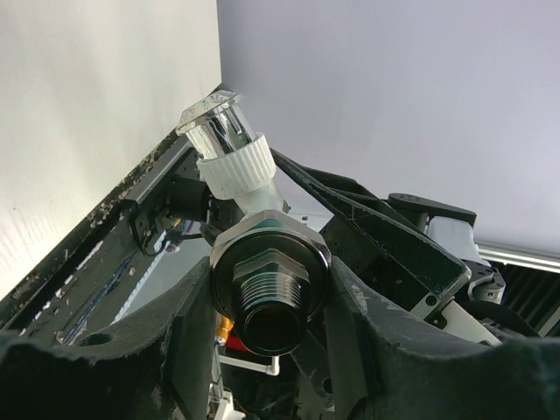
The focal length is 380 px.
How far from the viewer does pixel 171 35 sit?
51.7 centimetres

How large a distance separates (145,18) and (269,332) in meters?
0.460

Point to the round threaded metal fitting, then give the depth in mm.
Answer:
(270, 283), 110 mm

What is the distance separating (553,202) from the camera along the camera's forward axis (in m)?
0.763

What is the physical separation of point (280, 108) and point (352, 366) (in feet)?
2.439

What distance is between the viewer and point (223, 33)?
2.327 feet

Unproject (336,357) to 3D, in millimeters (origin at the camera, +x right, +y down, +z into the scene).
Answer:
(14, 36, 92)

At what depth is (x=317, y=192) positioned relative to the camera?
0.207m

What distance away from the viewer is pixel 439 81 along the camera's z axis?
2.205 feet

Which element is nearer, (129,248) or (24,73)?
(24,73)

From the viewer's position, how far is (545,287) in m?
3.156

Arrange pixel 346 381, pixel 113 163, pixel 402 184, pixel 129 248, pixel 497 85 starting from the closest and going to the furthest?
pixel 346 381 → pixel 113 163 → pixel 129 248 → pixel 497 85 → pixel 402 184

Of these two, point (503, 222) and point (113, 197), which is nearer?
point (113, 197)

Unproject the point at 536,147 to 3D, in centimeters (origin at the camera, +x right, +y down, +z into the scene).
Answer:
(47.9, -11.6, 70.3)

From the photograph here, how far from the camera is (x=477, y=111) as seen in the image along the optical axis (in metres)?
0.688

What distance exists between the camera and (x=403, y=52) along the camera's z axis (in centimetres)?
65.7

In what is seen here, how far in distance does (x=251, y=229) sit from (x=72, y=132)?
1.053ft

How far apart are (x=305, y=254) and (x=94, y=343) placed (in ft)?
0.231
